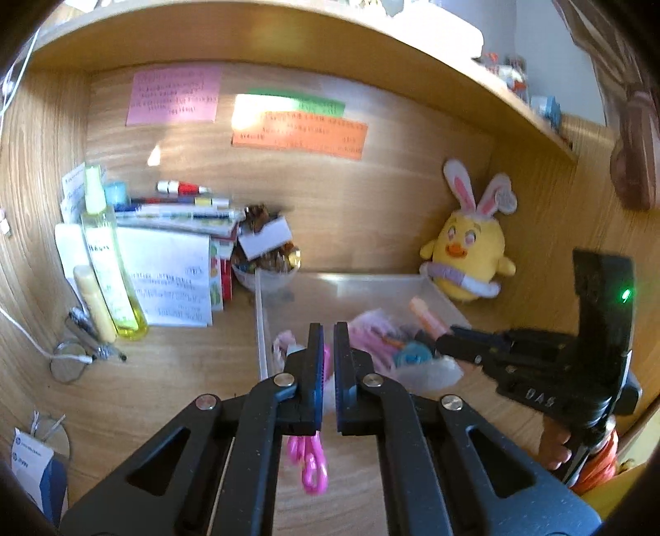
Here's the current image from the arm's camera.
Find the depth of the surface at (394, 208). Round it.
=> I'd say 46 cm.
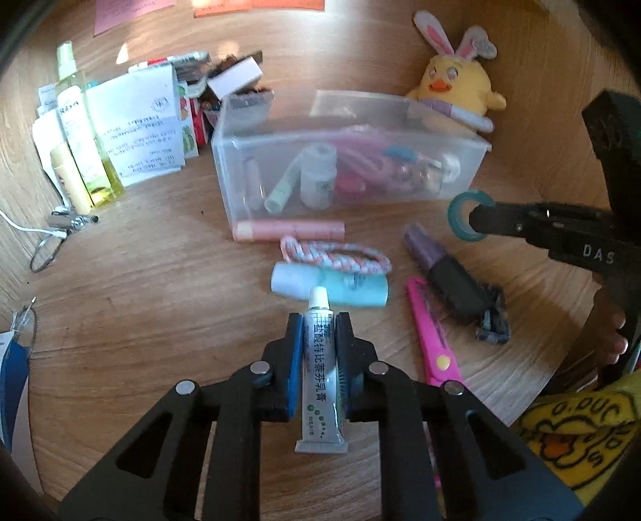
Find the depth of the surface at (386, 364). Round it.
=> I'd say 8 cm.
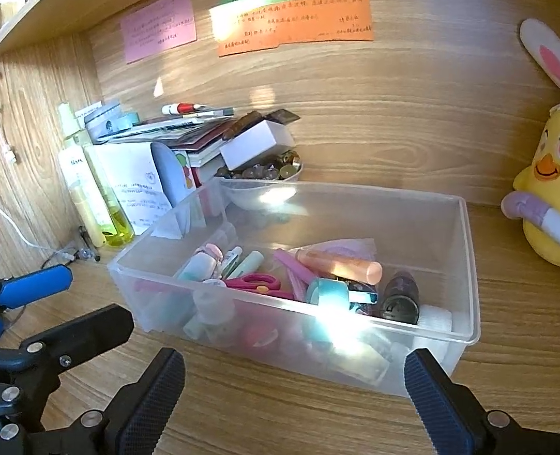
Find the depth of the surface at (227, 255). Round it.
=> I'd say 32 cm.
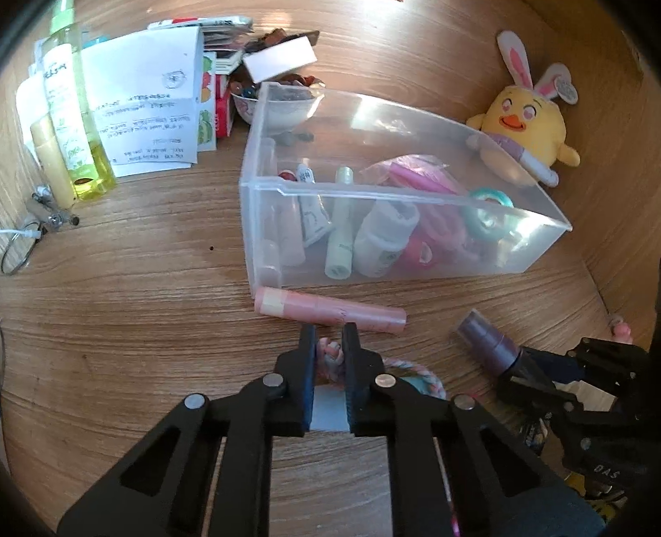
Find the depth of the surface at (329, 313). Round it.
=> I'd say 13 cm.
